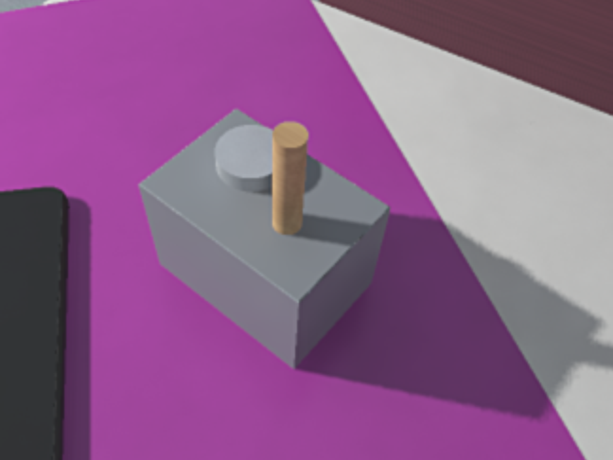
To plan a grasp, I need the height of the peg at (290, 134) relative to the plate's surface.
48 millimeters
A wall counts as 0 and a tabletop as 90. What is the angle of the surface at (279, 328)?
0 degrees
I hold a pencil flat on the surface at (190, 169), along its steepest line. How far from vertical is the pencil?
90 degrees
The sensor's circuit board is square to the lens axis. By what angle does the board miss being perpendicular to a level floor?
54 degrees
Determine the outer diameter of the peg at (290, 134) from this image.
11 millimeters
